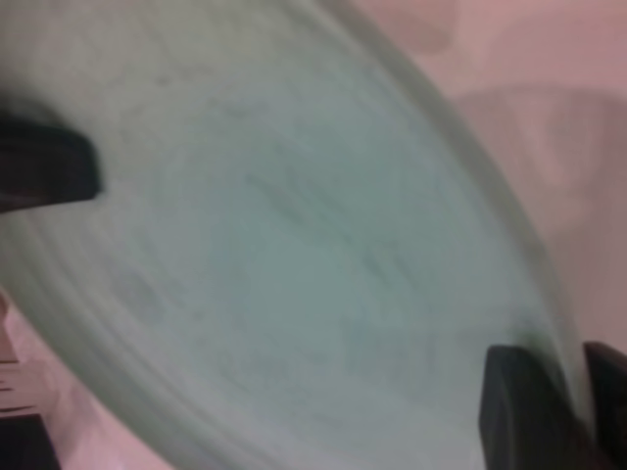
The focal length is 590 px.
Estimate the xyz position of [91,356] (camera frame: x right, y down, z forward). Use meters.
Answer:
(-0.084, 0.046, 0.234)

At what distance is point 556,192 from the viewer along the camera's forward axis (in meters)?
0.23

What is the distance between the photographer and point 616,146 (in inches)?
8.30

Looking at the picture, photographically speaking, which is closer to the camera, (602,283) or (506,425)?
(506,425)

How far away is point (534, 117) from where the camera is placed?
23.3 cm

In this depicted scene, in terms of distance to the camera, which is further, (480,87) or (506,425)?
(480,87)

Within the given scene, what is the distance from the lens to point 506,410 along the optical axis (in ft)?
0.34

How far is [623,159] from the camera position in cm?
20.9

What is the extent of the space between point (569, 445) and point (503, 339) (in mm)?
51

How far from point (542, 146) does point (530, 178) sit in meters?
0.01

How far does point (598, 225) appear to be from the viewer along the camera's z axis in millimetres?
213

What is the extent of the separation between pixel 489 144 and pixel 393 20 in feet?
0.28

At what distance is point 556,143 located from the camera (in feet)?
0.74

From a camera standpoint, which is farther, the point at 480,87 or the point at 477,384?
the point at 480,87

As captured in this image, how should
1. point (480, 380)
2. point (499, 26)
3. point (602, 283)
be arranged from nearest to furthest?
point (480, 380), point (602, 283), point (499, 26)

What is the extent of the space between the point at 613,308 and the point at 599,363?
105 mm

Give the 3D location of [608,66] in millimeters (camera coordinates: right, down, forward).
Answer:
(108, -62, 215)

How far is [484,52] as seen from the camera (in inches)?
9.90

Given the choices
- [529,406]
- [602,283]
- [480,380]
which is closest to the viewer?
[529,406]

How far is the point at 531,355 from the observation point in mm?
117

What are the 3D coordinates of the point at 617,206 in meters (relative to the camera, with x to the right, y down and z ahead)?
(0.107, -0.012, 0.209)

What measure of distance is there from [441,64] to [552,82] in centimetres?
5.3

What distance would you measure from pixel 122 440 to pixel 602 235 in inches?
14.07
